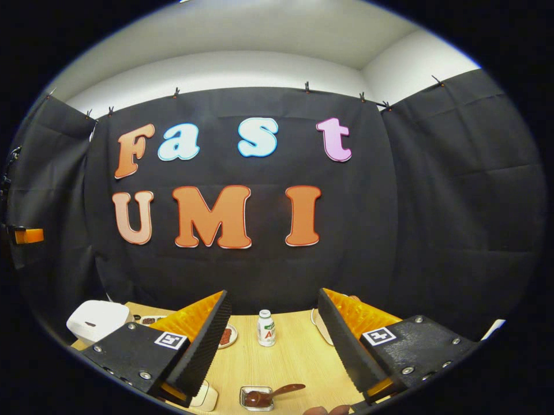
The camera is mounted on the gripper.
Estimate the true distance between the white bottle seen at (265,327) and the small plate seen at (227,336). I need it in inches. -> 8.0 in
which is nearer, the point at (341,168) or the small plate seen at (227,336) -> the small plate seen at (227,336)
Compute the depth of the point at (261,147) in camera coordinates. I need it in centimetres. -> 82.7 cm
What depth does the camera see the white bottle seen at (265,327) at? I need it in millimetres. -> 452 mm
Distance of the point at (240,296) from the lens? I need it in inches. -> 30.6 in
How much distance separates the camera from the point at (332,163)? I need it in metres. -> 0.872 m
